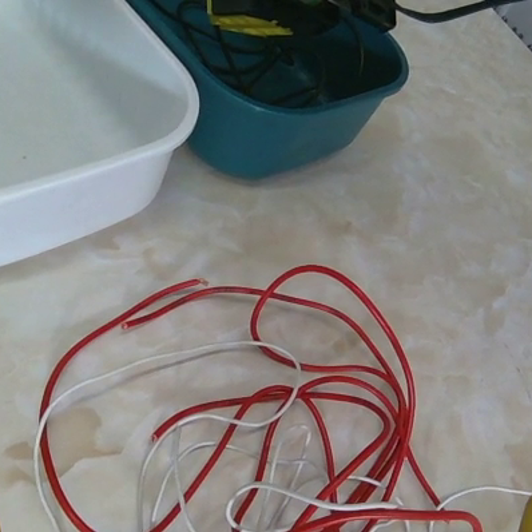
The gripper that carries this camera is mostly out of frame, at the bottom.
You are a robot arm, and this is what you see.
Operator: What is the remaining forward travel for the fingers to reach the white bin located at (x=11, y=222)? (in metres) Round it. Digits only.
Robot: 0.14
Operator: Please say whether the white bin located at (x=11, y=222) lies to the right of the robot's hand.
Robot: no
